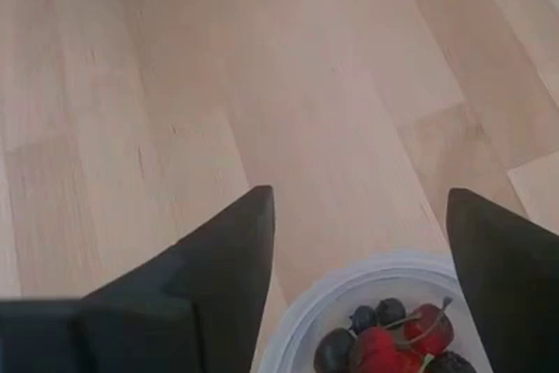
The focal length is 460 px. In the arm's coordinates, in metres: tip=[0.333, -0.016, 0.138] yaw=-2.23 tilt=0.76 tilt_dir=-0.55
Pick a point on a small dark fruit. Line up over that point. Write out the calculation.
Small dark fruit: pixel (390, 309)
Where the gripper would land: (369, 277)
Error right in the picture ≈ 0.009 m
Error up in the picture ≈ -0.015 m
Picture right, in the arm's axes = (cos(yaw), sin(yaw)) = (cos(-2.23), sin(-2.23)) = (-0.612, -0.790)
Picture up, in the arm's axes = (-sin(yaw), cos(yaw)) = (0.790, -0.612)
Move = error right × picture right + error up × picture up = 0.009 × (-0.612, -0.790) + (-0.015) × (0.790, -0.612) = (-0.017, 0.002) m
New position = tip + move = (0.333, -0.016) + (-0.017, 0.002) = (0.316, -0.014) m
Length of the move = √((-0.017)² + 0.002²) = 0.017 m
Lined up before moving (within 0.02 m)? 0.017 < 0.02, so yes
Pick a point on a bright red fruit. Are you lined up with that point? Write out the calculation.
Bright red fruit: pixel (428, 330)
Where the gripper would land: (369, 277)
Error right in the picture ≈ 0.026 m
Error up in the picture ≈ -0.025 m
Picture right, in the arm's axes = (cos(yaw), sin(yaw)) = (cos(-2.23), sin(-2.23)) = (-0.612, -0.790)
Picture up, in the arm's axes = (-sin(yaw), cos(yaw)) = (0.790, -0.612)
Move = error right × picture right + error up × picture up = 0.026 × (-0.612, -0.790) + (-0.025) × (0.790, -0.612) = (-0.036, -0.005) m
New position = tip + move = (0.333, -0.016) + (-0.036, -0.005) = (0.297, -0.021) m
Length of the move = √((-0.036)² + (-0.005)²) = 0.036 m
Lined up (within 0.02 m)? 0.036 ≥ 0.02, so no
